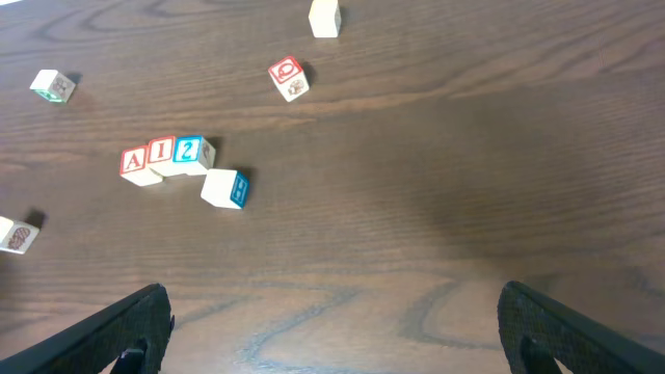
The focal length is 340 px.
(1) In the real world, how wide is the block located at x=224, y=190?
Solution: 4.2 cm.
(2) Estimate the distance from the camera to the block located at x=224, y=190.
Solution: 31.6 cm.
